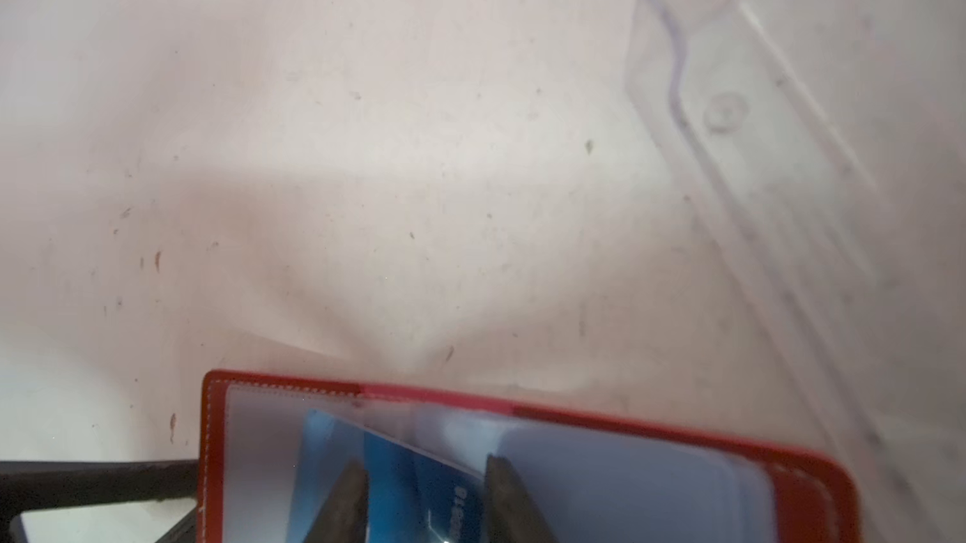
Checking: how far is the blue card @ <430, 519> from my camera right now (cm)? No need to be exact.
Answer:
10 cm
